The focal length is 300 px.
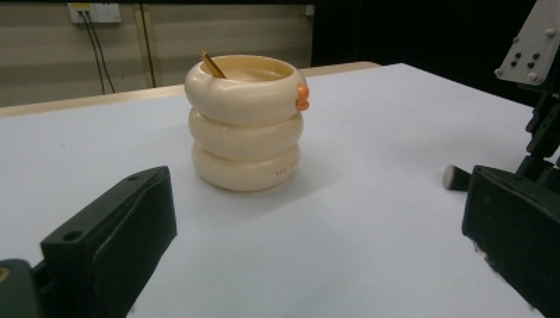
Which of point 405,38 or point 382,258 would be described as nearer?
point 382,258

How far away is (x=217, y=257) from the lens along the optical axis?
214 mm

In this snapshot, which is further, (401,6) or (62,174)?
(401,6)

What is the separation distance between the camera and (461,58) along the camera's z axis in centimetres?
110.5

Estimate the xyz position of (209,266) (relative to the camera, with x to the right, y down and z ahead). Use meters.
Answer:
(-0.048, 0.073, 0.207)

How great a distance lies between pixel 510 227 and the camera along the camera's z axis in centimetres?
7.3

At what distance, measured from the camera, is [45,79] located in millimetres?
1223

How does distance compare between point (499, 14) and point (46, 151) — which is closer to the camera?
point (46, 151)

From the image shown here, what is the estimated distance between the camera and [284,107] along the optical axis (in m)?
0.23

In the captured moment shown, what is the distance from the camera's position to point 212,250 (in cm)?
21.9

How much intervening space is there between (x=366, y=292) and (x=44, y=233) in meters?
0.23

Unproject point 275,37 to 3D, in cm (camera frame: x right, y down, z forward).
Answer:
(-2.7, -71.7, 177.8)

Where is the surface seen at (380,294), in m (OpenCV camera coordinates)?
(0.065, 0.088, 0.195)

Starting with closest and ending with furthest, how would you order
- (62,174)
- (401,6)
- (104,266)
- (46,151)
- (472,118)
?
(104,266)
(62,174)
(46,151)
(472,118)
(401,6)

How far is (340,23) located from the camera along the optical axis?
4.762 feet

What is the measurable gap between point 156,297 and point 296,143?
165 mm

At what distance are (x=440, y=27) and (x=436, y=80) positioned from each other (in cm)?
72.5

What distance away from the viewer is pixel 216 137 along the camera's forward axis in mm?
243

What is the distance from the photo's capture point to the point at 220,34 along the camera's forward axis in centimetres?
157.5

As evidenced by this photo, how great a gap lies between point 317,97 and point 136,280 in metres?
0.43

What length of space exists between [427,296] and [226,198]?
16.9 centimetres

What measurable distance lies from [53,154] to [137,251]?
0.30 metres

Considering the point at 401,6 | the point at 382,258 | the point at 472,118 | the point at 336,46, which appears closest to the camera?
the point at 382,258
